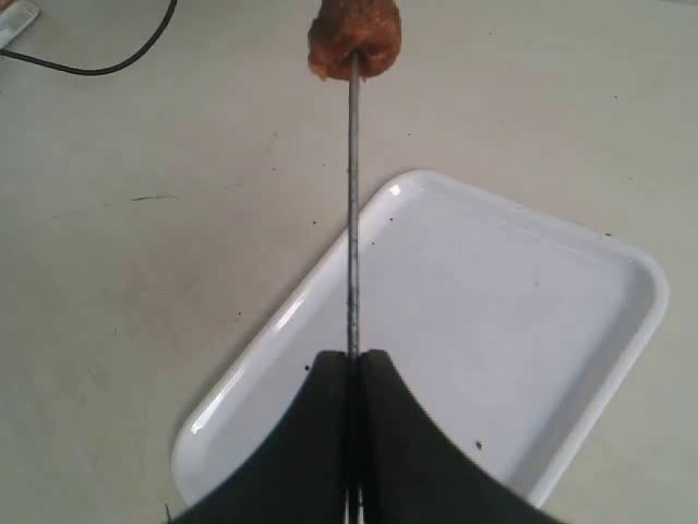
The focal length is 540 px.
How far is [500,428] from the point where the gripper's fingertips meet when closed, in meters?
0.18

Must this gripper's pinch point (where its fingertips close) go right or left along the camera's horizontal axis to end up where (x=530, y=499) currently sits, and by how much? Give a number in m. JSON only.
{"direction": "right", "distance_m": 0.081}

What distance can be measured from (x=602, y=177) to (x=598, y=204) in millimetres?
20

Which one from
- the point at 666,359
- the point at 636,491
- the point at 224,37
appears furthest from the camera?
the point at 224,37

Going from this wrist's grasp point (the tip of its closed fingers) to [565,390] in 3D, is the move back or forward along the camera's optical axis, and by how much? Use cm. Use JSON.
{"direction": "forward", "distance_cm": 14.8}

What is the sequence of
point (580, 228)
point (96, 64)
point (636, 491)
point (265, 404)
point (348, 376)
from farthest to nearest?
point (96, 64)
point (265, 404)
point (580, 228)
point (636, 491)
point (348, 376)

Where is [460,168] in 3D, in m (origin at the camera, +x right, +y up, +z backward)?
(0.080, 0.051, -0.379)

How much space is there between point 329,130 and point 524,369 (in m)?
0.27

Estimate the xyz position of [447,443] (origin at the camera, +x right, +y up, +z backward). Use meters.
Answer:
(0.014, -0.029, -0.078)

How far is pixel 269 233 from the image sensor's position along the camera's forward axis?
1.396 ft

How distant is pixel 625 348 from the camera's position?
0.26 metres

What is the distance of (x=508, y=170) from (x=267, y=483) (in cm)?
32.3

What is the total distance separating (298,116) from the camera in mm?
496

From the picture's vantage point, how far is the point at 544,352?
11.14 inches

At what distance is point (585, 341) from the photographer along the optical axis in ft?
0.91

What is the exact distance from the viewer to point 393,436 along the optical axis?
8.0 centimetres

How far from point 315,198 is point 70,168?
35.6 centimetres

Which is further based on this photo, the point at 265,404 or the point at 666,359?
the point at 265,404

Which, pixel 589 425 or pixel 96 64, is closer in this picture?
pixel 589 425

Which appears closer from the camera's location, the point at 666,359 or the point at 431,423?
the point at 431,423

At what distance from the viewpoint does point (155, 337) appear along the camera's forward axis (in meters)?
0.41

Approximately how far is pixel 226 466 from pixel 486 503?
0.30 metres

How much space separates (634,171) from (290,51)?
367mm

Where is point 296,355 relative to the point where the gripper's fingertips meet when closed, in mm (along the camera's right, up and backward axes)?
(-35, -40, -227)

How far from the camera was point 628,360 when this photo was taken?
25.8cm

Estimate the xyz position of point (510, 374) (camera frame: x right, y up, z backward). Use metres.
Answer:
(0.086, -0.071, -0.283)

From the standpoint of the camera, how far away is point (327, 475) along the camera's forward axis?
0.231ft
